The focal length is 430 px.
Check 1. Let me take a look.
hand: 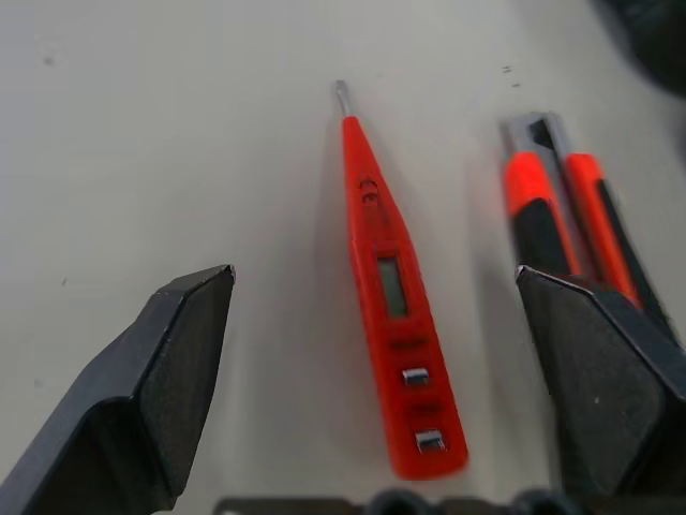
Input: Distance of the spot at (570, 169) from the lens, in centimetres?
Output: 12.6 centimetres
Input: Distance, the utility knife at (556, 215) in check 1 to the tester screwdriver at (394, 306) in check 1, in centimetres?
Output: 5.3 centimetres
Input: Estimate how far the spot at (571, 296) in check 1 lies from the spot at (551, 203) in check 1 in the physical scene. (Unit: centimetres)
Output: 4.6 centimetres
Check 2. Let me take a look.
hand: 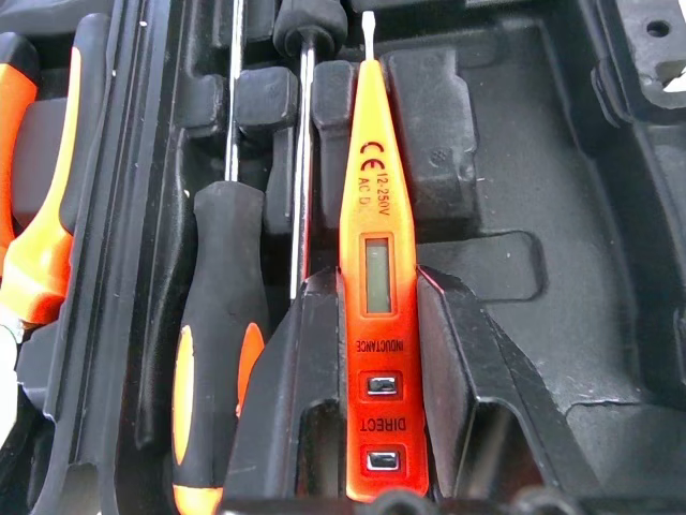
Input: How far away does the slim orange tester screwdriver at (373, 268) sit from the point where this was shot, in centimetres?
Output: 9.4 centimetres
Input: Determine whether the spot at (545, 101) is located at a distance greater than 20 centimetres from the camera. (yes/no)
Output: no
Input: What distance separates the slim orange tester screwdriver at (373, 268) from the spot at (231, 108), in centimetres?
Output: 7.0 centimetres
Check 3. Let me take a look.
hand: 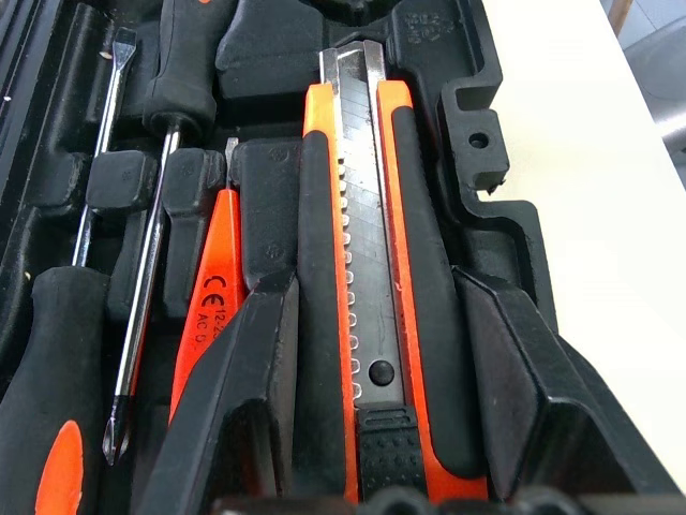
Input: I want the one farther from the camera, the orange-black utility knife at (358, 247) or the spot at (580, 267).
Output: the spot at (580, 267)
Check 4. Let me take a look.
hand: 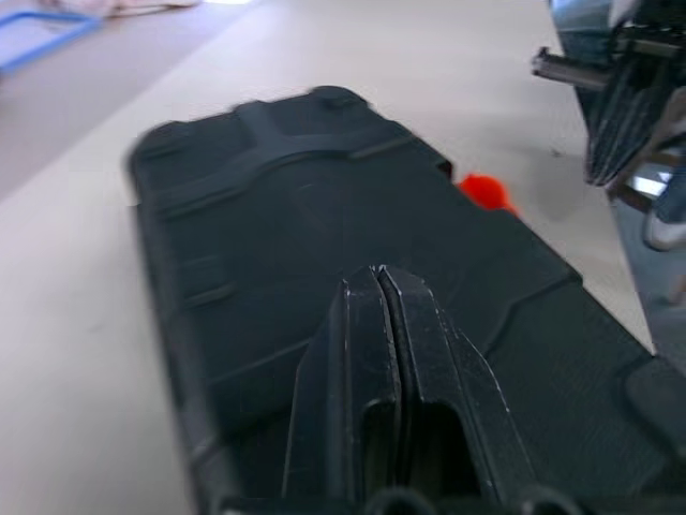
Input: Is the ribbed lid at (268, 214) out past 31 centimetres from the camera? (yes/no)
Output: no
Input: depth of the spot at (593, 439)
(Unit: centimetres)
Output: 10.1 centimetres
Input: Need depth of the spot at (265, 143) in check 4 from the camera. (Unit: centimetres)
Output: 20.2 centimetres
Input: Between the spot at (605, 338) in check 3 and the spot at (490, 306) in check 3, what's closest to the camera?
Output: the spot at (490, 306) in check 3
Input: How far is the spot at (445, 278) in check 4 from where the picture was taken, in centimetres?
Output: 13.5 centimetres
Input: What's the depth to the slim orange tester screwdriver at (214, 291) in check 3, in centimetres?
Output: 10.4 centimetres
